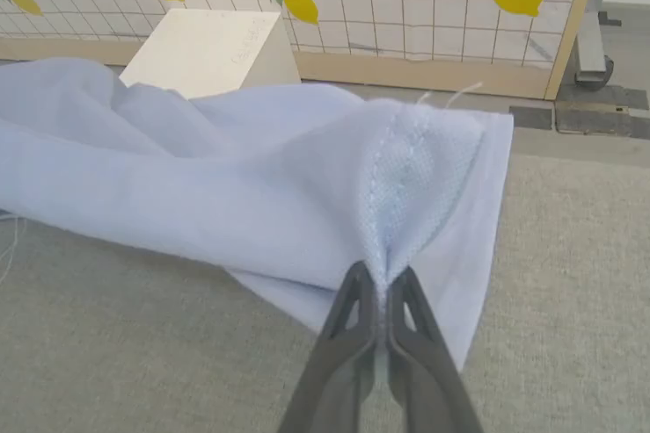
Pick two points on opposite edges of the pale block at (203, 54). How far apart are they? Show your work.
Actual size ≈ 25.3 cm
Edges: (135, 54), (292, 54)
Size in the image = 292 − 135 = 157 px
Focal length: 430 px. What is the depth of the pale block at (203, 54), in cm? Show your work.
Distance = focal length × actual size ÷ size in the image = 430 × 25.3 ÷ 157 = 69.3 cm
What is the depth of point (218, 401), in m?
0.19
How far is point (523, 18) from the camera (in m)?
0.60
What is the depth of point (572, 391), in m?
0.18
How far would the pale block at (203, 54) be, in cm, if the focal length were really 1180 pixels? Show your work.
Distance = focal length × actual size ÷ size in the image = 1180 × 25.3 ÷ 157 = 190.2 cm
